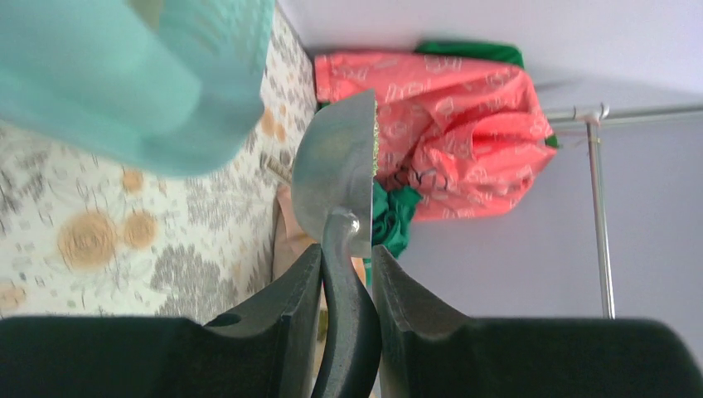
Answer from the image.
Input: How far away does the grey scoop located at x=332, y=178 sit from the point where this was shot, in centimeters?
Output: 16.3
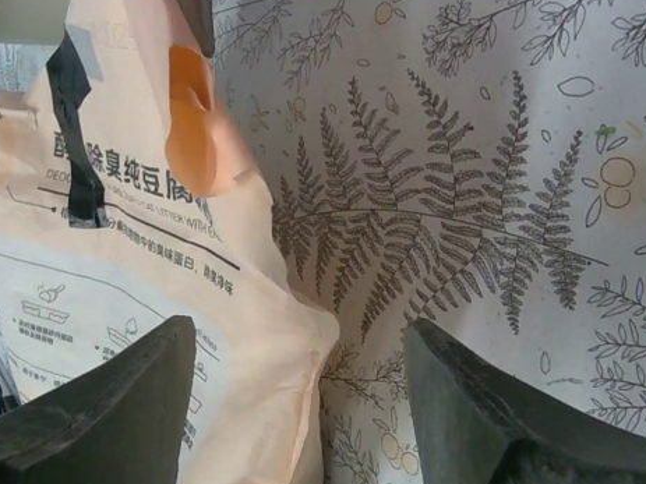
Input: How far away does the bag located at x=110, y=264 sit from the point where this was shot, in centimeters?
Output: 24.3
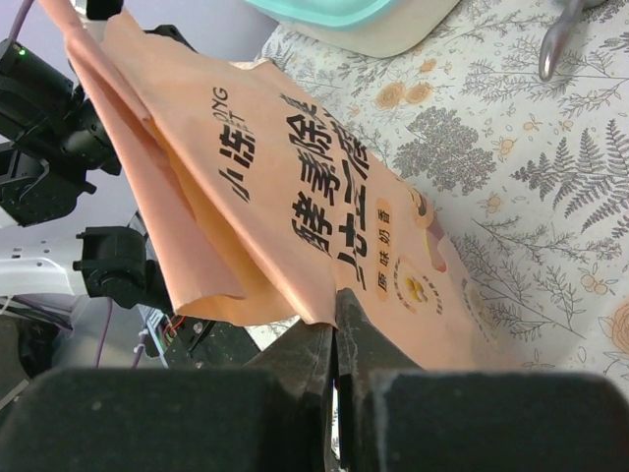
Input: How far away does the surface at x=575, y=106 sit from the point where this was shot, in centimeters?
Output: 36.1
